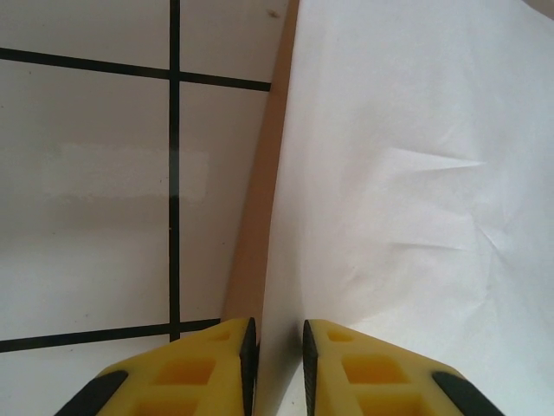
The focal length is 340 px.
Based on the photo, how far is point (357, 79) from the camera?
167 millimetres

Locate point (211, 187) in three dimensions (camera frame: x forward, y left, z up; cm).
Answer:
(13.9, 2.6, 0.9)

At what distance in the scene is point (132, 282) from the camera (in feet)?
0.420

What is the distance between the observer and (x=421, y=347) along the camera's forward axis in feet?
0.576

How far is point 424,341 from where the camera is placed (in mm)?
177

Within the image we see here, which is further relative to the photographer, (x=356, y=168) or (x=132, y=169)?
(x=356, y=168)

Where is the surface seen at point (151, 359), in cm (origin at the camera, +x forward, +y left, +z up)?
(6.9, 2.5, -3.0)

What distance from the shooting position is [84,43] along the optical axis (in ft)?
0.410

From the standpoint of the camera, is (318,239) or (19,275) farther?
(318,239)

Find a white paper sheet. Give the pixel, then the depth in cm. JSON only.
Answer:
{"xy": [407, 199], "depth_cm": 17.5}

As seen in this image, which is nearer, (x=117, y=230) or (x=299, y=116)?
(x=117, y=230)

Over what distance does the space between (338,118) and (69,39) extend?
114 millimetres

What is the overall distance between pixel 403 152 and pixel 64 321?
16.6 centimetres

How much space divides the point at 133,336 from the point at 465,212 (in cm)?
17.8

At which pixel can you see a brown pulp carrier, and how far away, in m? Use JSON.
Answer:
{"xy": [260, 217], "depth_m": 0.147}

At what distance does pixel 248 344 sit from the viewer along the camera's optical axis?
3.05 inches

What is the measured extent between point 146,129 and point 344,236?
9.8 cm

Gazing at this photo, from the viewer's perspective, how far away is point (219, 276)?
5.51 inches

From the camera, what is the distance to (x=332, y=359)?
0.228ft
